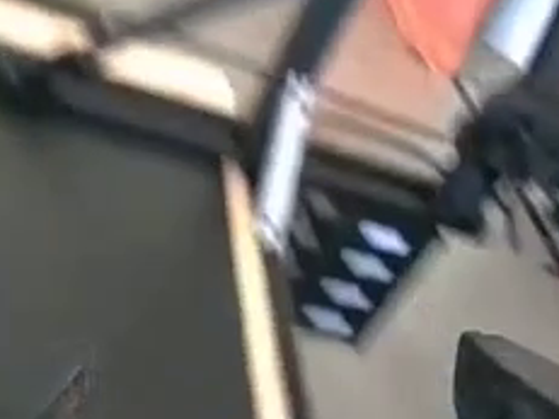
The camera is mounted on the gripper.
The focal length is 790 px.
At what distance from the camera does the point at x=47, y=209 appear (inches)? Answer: 23.9 in
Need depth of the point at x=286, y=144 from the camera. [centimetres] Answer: 73.6 cm
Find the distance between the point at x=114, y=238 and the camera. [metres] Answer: 0.618 m
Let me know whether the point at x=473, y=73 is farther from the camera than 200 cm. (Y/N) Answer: Y
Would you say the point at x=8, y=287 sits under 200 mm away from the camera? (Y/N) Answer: N
